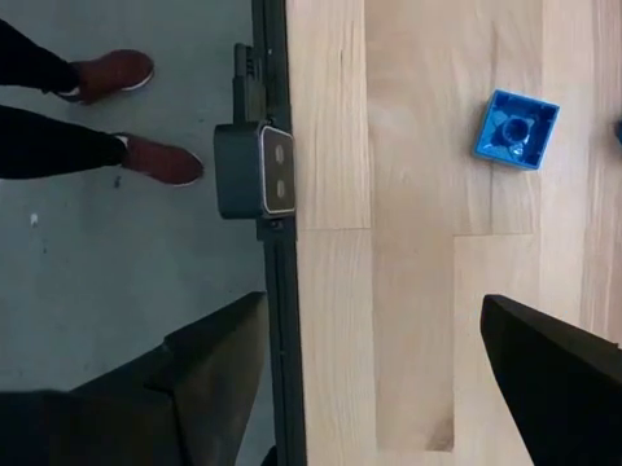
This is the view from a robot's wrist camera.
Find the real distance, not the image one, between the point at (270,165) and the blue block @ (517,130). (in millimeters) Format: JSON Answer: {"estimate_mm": 124}
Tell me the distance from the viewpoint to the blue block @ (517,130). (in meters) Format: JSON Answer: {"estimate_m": 0.202}
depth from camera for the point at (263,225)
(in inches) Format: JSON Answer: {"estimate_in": 10.1}
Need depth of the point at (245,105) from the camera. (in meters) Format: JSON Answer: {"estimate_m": 0.211}
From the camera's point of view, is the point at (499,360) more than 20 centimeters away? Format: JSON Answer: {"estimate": false}
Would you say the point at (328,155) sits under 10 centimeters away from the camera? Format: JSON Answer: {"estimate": false}
